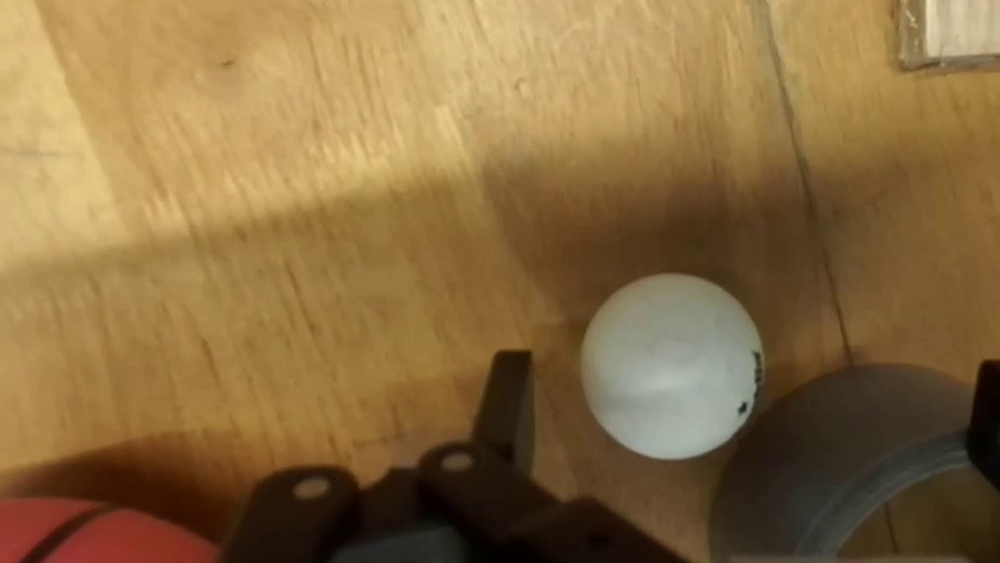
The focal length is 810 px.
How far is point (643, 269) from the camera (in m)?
0.20
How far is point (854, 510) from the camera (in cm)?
15.6
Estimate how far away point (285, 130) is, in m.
0.18
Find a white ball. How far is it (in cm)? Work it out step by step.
Position in the image: (674, 367)
Edge pixels: (672, 272), (672, 460)
Size in the image = 460 - 272 = 188 px
True size ≈ 3.9 cm
Depth = focal length * true size / size in the image = 810 * 3.9 / 188 = 16.8 cm
